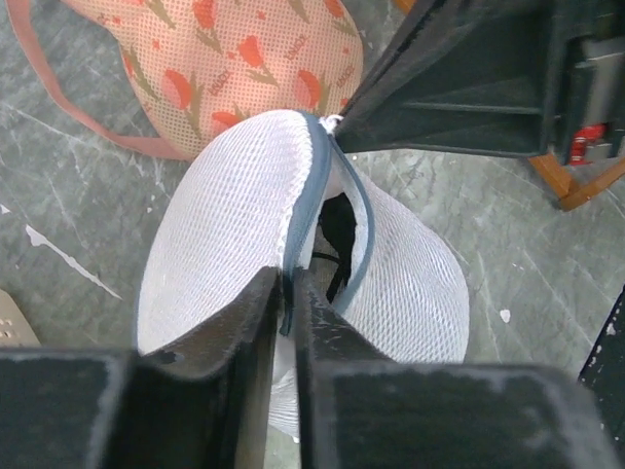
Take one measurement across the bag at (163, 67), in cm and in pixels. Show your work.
Real size ≈ 25.9 cm
Edges: (33, 67), (362, 67)
Size in pixels = 362 - 33 = 329 px
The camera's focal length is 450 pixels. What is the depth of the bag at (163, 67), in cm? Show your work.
Depth = focal length · real size / size in pixels = 450 · 25.9 / 329 = 35.4 cm
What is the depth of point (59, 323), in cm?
34.1
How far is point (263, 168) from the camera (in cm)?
18.5
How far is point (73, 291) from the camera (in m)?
0.347
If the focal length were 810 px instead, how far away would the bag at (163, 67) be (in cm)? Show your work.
Depth = focal length · real size / size in pixels = 810 · 25.9 / 329 = 63.8 cm
